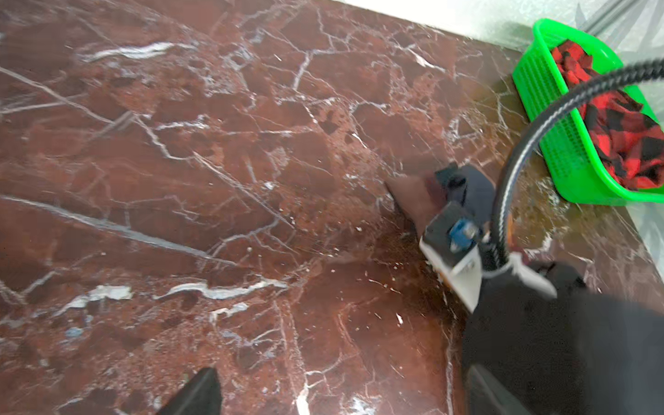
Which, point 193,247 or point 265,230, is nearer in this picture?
point 193,247

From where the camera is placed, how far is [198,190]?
1.152ft

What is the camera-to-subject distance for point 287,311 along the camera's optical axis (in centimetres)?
33.1

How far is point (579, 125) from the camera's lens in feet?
1.611

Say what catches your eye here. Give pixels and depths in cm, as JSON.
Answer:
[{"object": "red-and-black check shirt", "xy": [618, 145], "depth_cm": 56.5}]

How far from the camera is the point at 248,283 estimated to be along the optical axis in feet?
1.079

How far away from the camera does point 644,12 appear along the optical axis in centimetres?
64.2

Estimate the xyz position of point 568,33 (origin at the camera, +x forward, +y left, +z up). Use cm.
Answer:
(62.3, -49.4, 33.8)

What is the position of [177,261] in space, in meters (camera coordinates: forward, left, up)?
(0.317, 0.154, -0.051)

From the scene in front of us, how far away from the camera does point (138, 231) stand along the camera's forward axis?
1.039ft

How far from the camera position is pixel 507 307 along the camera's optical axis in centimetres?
13.4

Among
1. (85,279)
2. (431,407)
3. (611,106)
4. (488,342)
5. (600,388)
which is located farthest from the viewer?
(611,106)

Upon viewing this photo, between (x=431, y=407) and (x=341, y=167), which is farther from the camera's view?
(x=341, y=167)

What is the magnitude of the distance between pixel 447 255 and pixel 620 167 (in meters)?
0.539

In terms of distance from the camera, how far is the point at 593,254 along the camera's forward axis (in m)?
0.529

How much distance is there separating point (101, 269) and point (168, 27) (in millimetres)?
310

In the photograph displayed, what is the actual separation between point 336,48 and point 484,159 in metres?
0.310

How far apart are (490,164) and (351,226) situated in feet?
0.988
